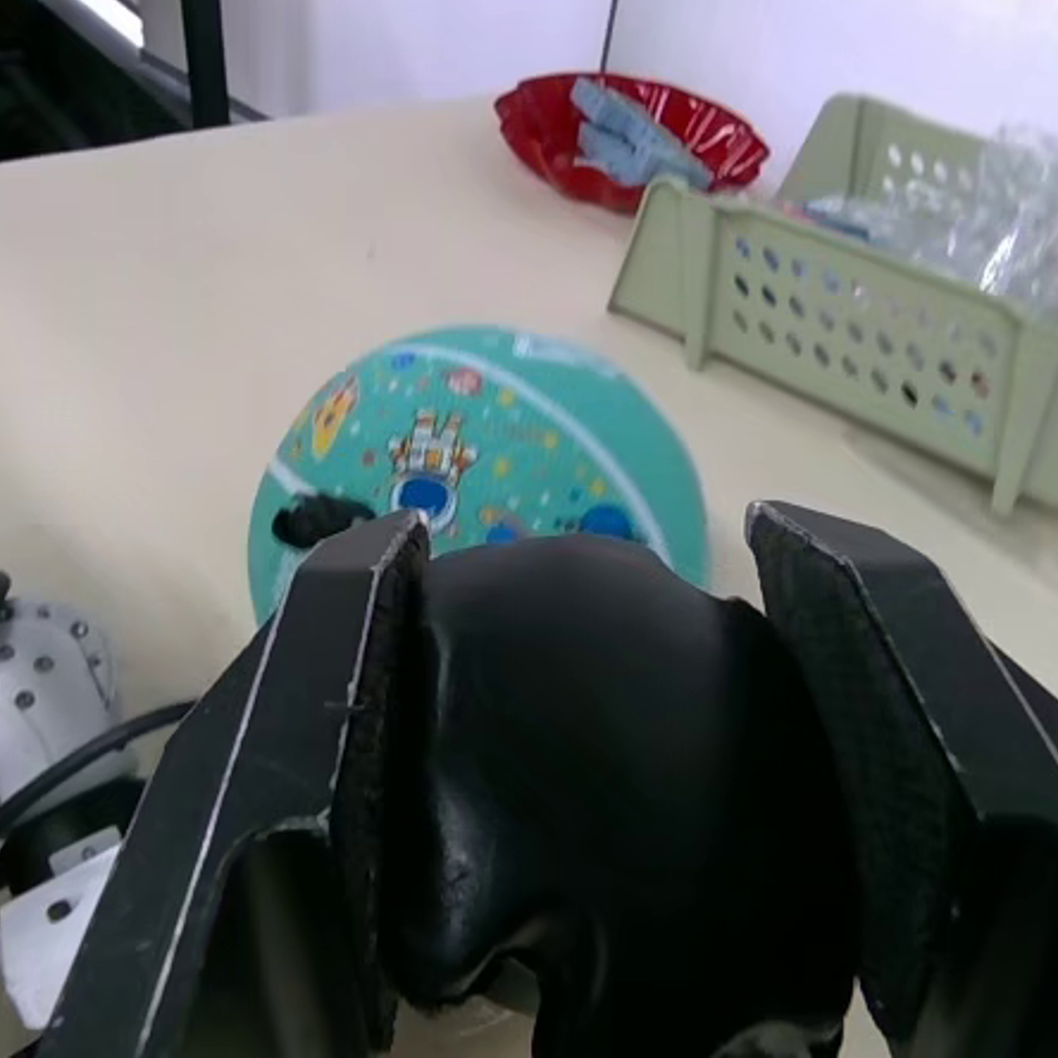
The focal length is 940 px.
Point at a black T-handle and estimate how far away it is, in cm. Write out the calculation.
Position in the image: (573, 756)
Opposite edges: (403, 797), (839, 797)
Size in the image = 839 - 403 = 436 px
Real size ≈ 3.4 cm
Depth = focal length × real size / size in the image = 940 × 3.4 / 436 = 7.3 cm
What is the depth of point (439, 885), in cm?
6.6
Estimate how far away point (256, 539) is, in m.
0.326
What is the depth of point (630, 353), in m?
0.593
